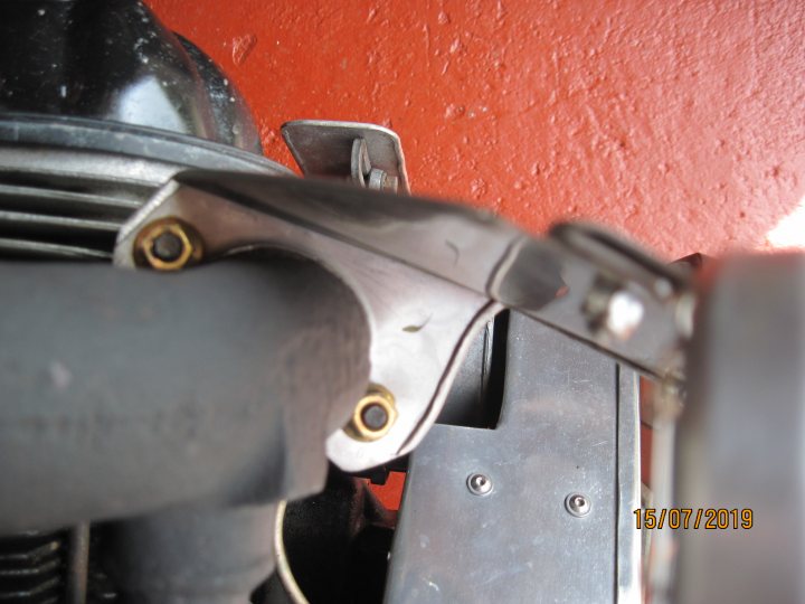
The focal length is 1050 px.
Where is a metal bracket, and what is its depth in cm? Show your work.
Pixel: (427, 280)
Endpoints: (136, 217), (682, 338)
Size in pixels = √((682 − 136)² + (338 − 217)²) = 559 px
Real size ≈ 14.0 cm
Distance = focal length × real size ÷ size in pixels = 1050 × 14.0 ÷ 559 = 26.3 cm
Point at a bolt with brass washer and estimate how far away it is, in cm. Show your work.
Pixel: (168, 245)
Endpoints: (134, 246), (200, 244)
Size in pixels = √((200 − 134)² + (246 − 244)²) = 66 px
Real size ≈ 1.7 cm
Distance = focal length × real size ÷ size in pixels = 1050 × 1.7 ÷ 66 = 27.0 cm
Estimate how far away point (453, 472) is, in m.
0.355
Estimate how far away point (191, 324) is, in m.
0.217
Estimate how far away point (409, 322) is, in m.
0.288
